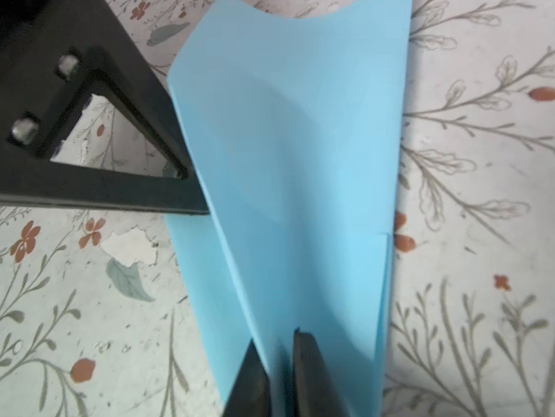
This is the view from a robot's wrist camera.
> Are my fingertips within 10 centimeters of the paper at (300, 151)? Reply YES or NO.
YES
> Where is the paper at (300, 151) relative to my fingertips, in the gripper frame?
0.8 centimeters to the right; 3.0 centimeters up; 5.6 centimeters forward
